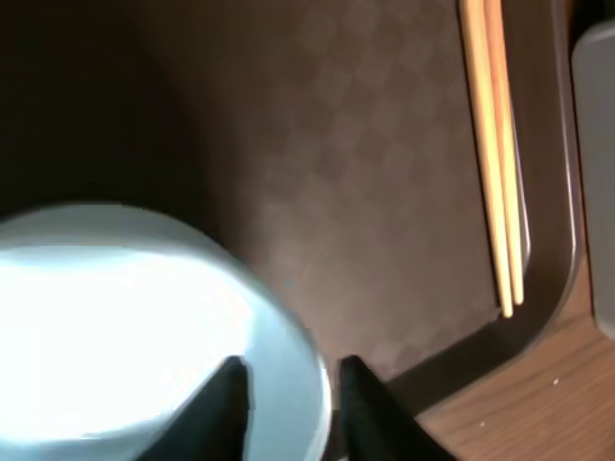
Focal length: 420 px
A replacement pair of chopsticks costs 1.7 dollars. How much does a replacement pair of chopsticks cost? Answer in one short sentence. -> A replacement pair costs 1.7 dollars.
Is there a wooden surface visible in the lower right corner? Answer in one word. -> Yes
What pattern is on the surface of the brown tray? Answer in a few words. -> A faint checkered pattern
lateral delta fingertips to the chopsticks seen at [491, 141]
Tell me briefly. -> Should be 8.3 cm to the right.
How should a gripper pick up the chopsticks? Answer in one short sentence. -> Close gently across both sticks near their middle so they stay together.
